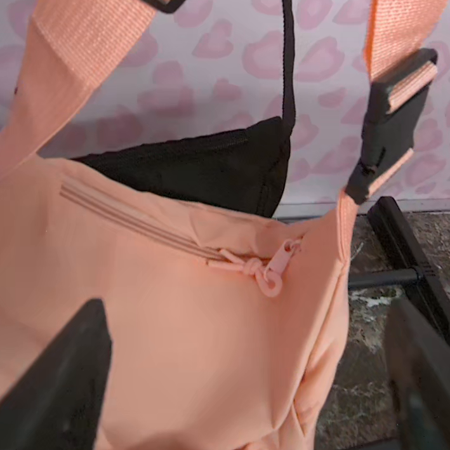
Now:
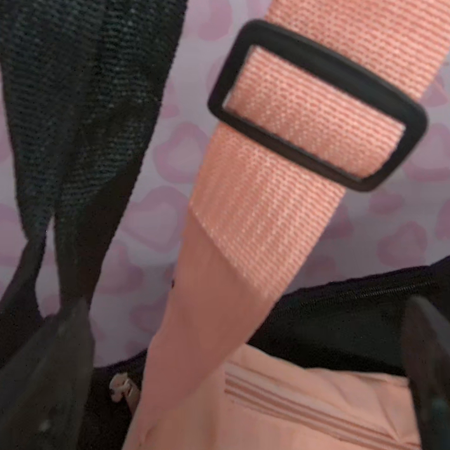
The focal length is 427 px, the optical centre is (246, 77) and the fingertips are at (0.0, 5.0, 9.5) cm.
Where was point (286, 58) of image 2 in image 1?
out of view
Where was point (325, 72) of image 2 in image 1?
out of view
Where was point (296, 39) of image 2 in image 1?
out of view
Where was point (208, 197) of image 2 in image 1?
[49, 10]
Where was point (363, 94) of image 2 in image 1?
out of view
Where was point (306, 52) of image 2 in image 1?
out of view
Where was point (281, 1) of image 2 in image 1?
out of view
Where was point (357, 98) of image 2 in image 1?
out of view
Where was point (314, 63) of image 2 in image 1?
out of view
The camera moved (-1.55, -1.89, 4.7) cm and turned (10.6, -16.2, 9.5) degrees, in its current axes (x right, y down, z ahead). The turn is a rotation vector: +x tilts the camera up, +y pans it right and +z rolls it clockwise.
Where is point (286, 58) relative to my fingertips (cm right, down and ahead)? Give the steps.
Match in image 1: out of view, so can't triangulate
Depth by eye ≈ 9.2 cm
Right of the camera = (x - centre x) · depth / focal length = (286 - 246) · 9.2 / 427 = 0.9 cm
Down from the camera = (y - centre y) · depth / focal length = (58 - 77) · 9.2 / 427 = -0.4 cm
From the fingertips = (right, down, depth) - fingertips = (0.9, -0.4, 9.2) - (0.0, 5.0, 9.5) = (0.9, -5.4, -0.3) cm
Would the fingertips close on that exact spot? no
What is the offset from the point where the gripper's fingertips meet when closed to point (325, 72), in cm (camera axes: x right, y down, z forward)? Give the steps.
Match in image 1: out of view, so can't triangulate
Depth by eye ≈ 9.2 cm
Right of the camera = (x - centre x) · depth / focal length = (325 - 246) · 9.2 / 427 = 1.7 cm
Down from the camera = (y - centre y) · depth / focal length = (72 - 77) · 9.2 / 427 = -0.1 cm
From the fingertips = (right, down, depth) - fingertips = (1.7, -0.1, 9.2) - (0.0, 5.0, 9.5) = (1.7, -5.1, -0.3) cm
Would the fingertips close on that exact spot? no
